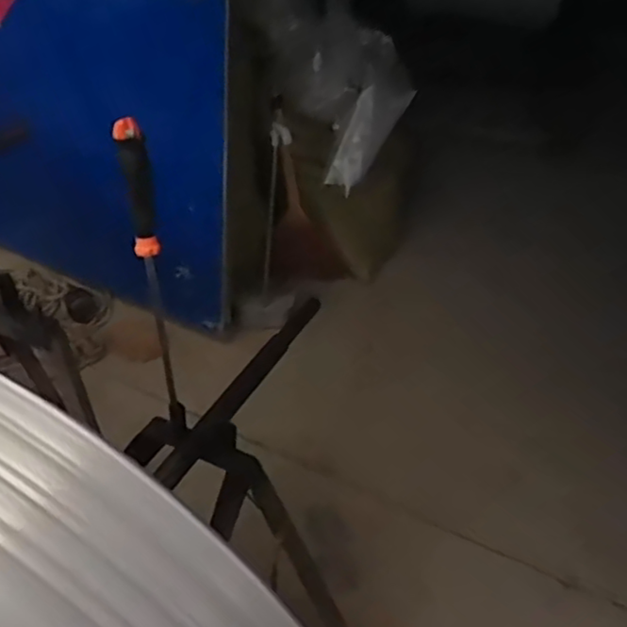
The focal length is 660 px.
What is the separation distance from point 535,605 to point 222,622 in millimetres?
1192

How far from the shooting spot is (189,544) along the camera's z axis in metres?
0.565

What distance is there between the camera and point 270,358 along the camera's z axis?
48.02 inches

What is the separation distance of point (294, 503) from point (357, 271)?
3.314 ft

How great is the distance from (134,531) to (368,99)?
203.2 cm

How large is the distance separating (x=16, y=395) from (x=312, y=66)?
6.397 feet

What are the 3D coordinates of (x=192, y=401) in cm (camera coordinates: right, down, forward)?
(-34.9, 25.4, 191.3)

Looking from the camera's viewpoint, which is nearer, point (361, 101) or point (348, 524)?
point (348, 524)

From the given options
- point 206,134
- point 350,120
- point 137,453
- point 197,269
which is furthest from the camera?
point 350,120

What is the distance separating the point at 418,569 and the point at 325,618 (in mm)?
407

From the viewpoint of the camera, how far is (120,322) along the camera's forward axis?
6.889 feet

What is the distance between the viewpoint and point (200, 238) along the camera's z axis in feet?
6.555

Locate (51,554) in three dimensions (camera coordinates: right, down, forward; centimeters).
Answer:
(-20.5, 18.8, 51.5)

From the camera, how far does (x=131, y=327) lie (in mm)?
2095

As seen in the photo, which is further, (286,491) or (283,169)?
(283,169)

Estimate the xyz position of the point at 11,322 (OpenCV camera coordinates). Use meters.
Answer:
(-0.612, 0.019, 1.340)

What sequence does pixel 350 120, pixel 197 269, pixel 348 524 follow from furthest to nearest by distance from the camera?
pixel 350 120 > pixel 197 269 > pixel 348 524

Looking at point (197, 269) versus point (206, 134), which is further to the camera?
point (197, 269)

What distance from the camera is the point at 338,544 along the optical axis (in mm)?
1630

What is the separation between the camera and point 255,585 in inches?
22.95

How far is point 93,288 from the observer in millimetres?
2151

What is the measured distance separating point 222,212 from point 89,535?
1503 mm

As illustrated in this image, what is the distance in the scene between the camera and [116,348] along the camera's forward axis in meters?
2.088
